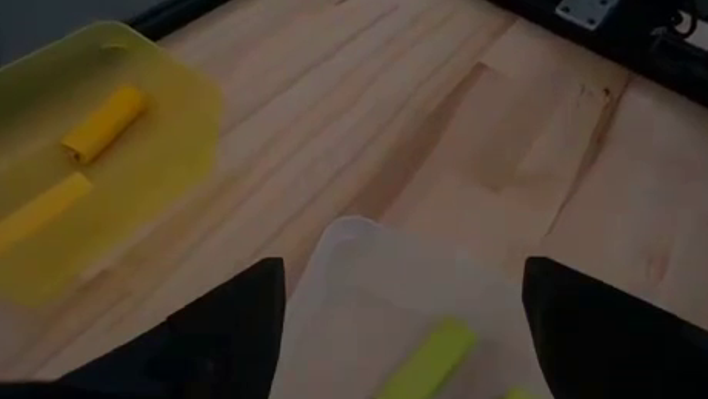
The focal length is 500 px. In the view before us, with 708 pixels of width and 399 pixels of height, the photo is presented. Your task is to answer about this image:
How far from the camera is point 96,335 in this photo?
0.30 metres

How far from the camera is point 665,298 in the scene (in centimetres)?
37.2

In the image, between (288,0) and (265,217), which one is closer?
(265,217)

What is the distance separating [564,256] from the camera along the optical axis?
0.38m

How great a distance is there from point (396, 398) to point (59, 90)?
1.067ft

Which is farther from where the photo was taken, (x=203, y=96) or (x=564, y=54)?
(x=564, y=54)

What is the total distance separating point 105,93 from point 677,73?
22.10 inches

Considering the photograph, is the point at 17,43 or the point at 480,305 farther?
the point at 17,43

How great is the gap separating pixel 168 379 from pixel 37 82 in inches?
14.78

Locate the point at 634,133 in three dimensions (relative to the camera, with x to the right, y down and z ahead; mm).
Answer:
(275, -65, 481)

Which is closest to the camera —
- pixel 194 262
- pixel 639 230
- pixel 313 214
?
pixel 194 262

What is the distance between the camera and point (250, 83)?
0.45 m

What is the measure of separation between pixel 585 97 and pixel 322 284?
1.132ft

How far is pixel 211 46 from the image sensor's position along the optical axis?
47.1 centimetres

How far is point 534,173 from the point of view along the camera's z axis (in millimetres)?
432

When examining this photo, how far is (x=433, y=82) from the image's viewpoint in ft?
1.59

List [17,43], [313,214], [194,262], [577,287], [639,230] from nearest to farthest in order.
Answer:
[577,287] → [194,262] → [313,214] → [639,230] → [17,43]

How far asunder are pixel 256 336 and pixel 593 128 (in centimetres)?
47.2

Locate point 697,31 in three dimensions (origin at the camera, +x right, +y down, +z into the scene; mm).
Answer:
(405, -197, 573)

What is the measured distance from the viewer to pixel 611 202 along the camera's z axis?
42.2cm

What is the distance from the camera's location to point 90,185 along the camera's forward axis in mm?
351

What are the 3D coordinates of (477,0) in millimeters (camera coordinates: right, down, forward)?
(146, -234, 582)

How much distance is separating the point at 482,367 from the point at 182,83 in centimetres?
28.8
